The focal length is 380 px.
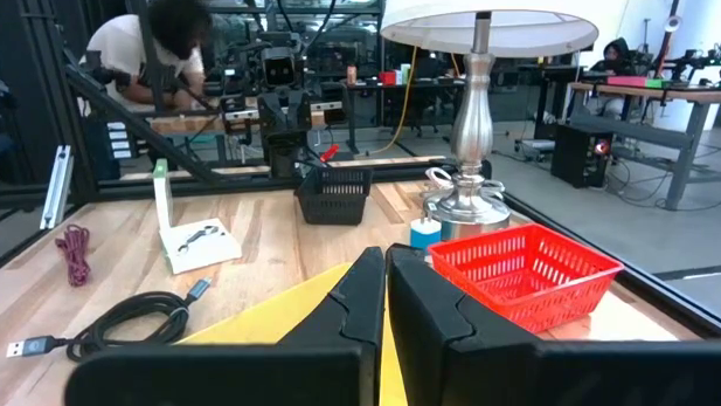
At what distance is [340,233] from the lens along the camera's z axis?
22.21 inches

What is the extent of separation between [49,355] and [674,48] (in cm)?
486.7

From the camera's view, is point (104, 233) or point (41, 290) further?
point (104, 233)

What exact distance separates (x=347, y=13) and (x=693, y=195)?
3.61 meters

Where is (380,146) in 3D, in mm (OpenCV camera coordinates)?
(212, -601, 4087)

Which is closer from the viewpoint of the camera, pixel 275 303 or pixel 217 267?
pixel 275 303

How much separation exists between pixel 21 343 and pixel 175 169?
1.701 ft

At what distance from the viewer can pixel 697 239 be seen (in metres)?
2.45

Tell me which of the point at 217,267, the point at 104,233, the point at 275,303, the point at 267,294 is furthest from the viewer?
the point at 104,233

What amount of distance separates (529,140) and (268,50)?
408.2 centimetres

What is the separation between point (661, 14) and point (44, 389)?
4.83m

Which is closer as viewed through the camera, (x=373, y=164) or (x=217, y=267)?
(x=217, y=267)

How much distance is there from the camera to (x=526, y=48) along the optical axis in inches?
19.65

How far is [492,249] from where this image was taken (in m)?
0.43

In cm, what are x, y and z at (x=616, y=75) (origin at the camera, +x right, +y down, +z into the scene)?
(240.1, -119.5, 355.7)

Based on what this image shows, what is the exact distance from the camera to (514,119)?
4437 mm

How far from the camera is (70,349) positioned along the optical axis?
327 mm

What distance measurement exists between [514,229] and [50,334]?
0.49 m

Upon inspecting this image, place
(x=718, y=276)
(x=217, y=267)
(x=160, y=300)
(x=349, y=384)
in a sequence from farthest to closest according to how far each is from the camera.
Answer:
(x=718, y=276) > (x=217, y=267) > (x=160, y=300) > (x=349, y=384)

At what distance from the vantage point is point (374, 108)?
4302 mm

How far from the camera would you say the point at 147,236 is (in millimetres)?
551

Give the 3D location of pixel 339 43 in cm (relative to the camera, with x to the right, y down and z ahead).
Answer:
(-22.9, -173.0, 413.1)

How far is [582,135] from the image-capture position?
3255mm
